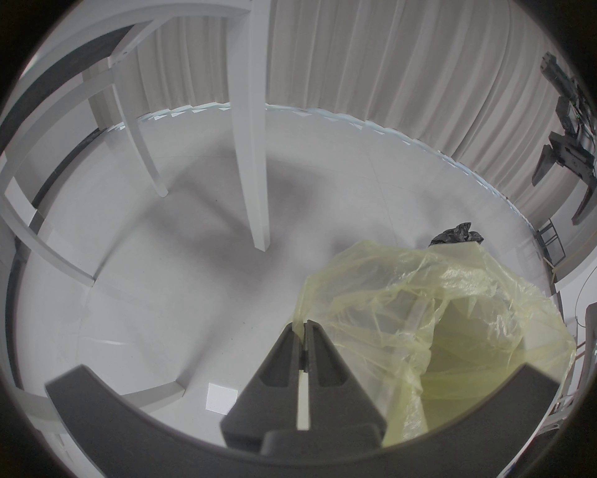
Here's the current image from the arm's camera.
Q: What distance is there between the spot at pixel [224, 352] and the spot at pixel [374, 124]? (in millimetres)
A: 1350 millimetres
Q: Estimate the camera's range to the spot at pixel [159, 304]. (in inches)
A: 9.7 inches
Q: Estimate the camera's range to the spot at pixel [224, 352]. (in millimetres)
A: 230 millimetres
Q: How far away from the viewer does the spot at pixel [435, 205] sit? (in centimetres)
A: 53.8 centimetres
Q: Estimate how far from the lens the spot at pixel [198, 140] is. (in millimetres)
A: 575 millimetres
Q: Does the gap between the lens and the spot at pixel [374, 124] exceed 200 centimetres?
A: no
